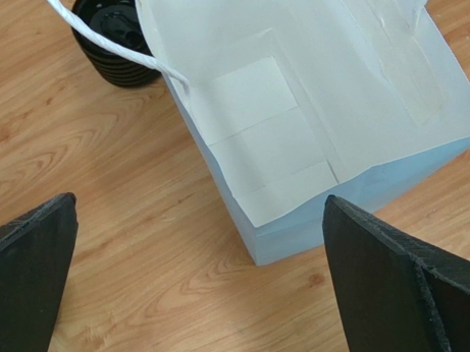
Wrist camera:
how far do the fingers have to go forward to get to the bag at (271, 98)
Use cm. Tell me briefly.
27.9 centimeters.
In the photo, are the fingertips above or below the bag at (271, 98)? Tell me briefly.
The fingertips appear below the bag at (271, 98) in the photo.
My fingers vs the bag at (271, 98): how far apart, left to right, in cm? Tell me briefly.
About 7.6 centimeters to the right.
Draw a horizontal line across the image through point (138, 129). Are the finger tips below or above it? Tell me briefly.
In the image, the finger tips are below point (138, 129).
